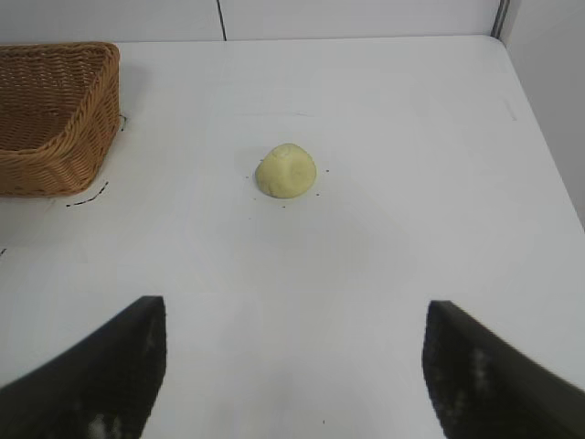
Can you measure point (404, 272) to point (342, 207) in millimetres? Leave out the unit.
95
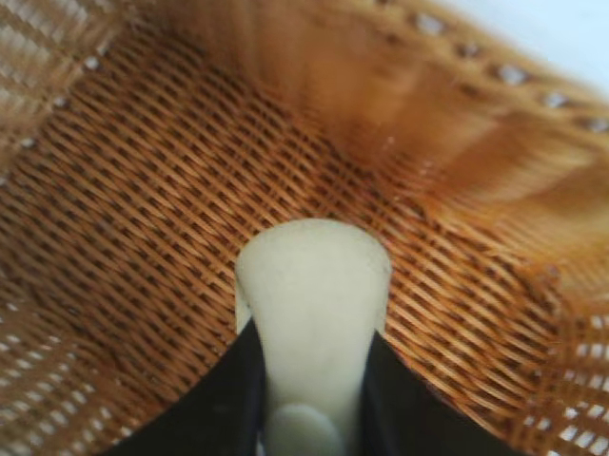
Can you measure point (389, 210) to point (215, 315) in millimetres? Leave out the unit.
75
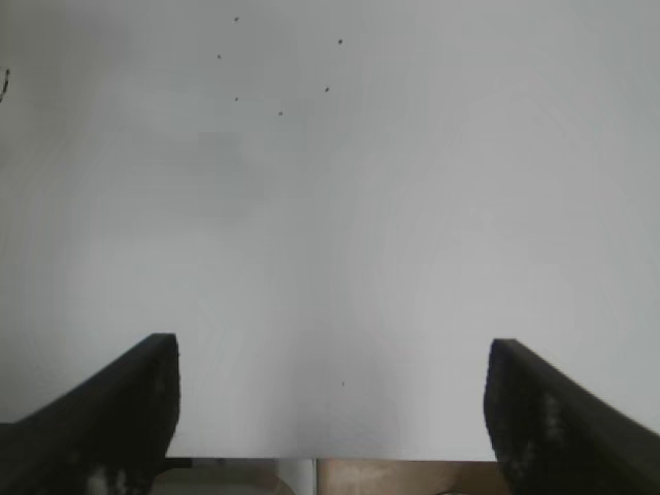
Can you measure point (392, 366) to point (351, 374) in millimetres? Leave out the unit.
30
